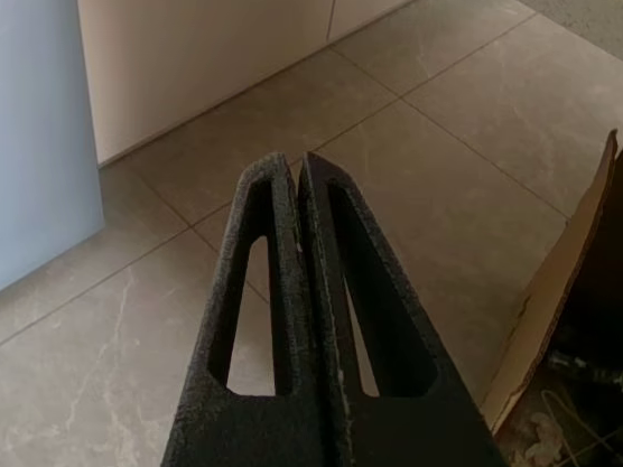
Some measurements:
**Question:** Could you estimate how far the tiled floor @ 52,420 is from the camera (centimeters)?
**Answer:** Roughly 112.4 centimeters.

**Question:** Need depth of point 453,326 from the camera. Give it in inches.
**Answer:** Roughly 52.8 inches.

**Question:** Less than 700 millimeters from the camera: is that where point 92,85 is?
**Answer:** No.

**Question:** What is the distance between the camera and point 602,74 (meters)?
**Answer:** Roughly 1.840 meters.

